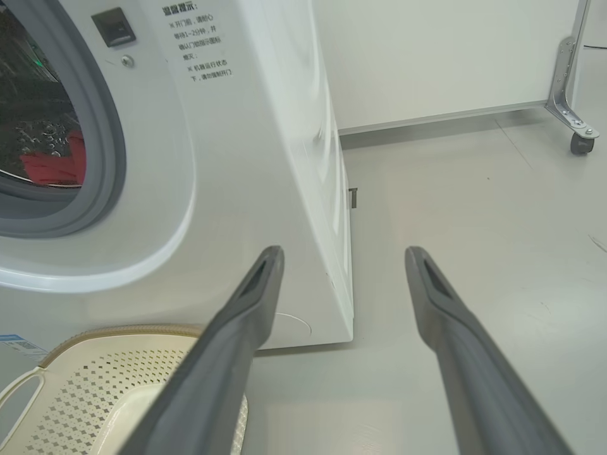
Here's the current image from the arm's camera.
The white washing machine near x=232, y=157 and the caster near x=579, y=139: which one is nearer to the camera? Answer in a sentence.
Of the two, the white washing machine near x=232, y=157 and the caster near x=579, y=139, the one nearest the camera is the white washing machine.
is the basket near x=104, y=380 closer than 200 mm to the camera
No.
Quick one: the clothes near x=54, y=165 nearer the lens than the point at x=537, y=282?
Yes.
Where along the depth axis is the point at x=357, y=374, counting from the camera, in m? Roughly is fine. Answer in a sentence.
From the viewpoint of this photo, the point at x=357, y=374 is 0.43 m away.
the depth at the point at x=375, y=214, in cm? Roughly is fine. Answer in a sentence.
Looking through the camera, the point at x=375, y=214 is about 67 cm away.
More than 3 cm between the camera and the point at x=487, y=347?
Yes.
